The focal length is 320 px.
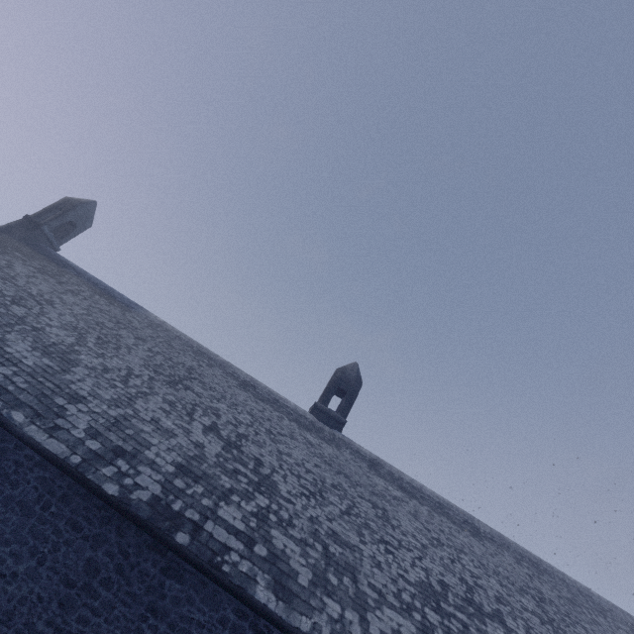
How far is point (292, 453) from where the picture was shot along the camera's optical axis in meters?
12.4

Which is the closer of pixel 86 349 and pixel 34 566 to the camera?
pixel 34 566

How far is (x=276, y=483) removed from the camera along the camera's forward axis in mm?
10328

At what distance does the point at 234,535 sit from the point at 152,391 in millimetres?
5727

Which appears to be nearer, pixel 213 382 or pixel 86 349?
pixel 86 349

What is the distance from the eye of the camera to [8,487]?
7.07 m

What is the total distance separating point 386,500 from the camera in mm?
12812

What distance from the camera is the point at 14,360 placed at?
9344mm

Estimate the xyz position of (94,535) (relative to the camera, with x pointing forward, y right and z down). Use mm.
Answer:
(6938, -4867, 4780)

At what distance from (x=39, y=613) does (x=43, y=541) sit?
4.02 feet

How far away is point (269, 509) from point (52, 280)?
46.2ft

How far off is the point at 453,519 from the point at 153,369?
47.2 feet

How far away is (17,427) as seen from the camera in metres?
7.53

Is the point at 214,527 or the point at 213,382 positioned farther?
the point at 213,382

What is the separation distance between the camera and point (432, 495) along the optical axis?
14.7 meters

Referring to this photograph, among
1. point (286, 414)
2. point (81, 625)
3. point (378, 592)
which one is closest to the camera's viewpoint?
point (81, 625)

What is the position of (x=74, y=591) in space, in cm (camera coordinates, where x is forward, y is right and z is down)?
(643, -491, 558)

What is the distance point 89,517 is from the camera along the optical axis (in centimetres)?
707

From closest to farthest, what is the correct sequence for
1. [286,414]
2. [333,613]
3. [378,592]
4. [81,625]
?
[81,625] → [333,613] → [378,592] → [286,414]

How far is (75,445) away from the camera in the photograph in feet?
25.9

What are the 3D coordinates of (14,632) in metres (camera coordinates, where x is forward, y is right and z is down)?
(6.00, -5.72, 5.97)

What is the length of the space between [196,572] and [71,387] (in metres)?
6.37

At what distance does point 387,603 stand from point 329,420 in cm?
785
